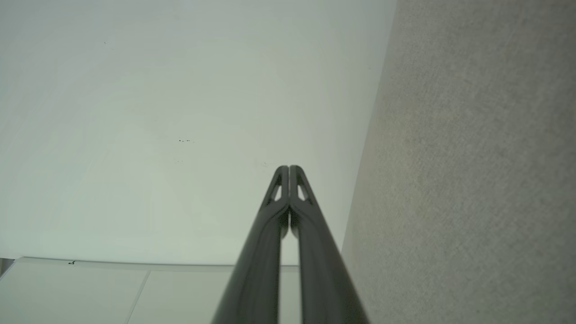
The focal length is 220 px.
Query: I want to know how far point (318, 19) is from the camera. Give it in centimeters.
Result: About 49.7 centimeters.
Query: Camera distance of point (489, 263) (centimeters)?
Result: About 15.1 centimeters.
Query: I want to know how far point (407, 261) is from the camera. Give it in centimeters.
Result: About 25.6 centimeters.
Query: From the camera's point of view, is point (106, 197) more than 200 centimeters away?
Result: No.
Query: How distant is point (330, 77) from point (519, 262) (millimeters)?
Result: About 518 millimeters.
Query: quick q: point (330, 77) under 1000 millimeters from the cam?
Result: Yes.
